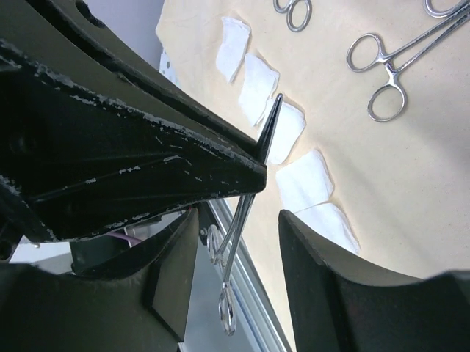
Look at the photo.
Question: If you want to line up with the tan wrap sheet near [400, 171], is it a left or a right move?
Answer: Pretty sure it's right.

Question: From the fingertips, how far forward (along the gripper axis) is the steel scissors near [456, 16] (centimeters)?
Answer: About 8.9 cm, forward only.

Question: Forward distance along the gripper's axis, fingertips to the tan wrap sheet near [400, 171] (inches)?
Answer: Looks like 2.0 in.

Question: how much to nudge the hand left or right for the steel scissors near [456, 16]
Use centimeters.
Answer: Maybe 12.1 cm to the right.

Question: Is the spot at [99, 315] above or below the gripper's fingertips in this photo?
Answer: In the photo, the spot at [99, 315] is below the gripper's fingertips.

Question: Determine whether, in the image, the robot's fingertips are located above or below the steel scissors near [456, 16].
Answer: The robot's fingertips appear below the steel scissors near [456, 16] in the image.

